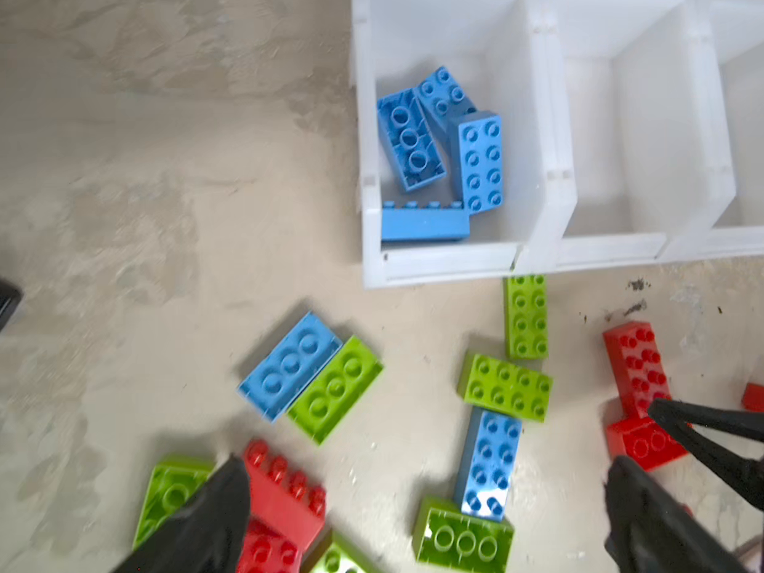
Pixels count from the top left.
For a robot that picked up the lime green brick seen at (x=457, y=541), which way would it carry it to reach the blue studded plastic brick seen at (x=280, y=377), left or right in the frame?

left

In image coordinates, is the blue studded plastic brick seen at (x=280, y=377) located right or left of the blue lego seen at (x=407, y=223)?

left

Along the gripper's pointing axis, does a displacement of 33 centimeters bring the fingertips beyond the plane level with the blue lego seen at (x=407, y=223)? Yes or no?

yes

